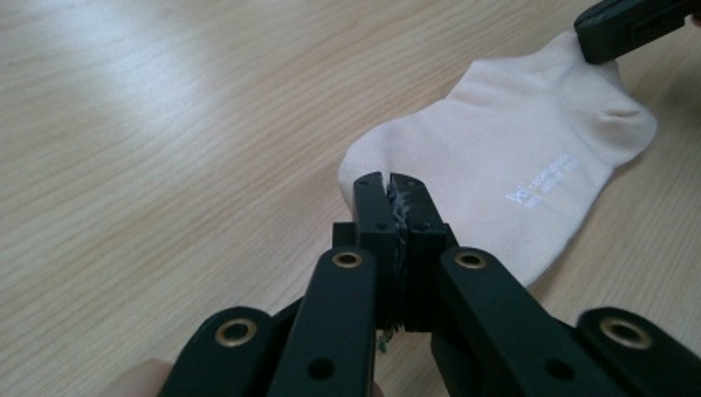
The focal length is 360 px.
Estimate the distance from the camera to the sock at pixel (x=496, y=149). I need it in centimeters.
17.2 cm

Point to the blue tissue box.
not in frame

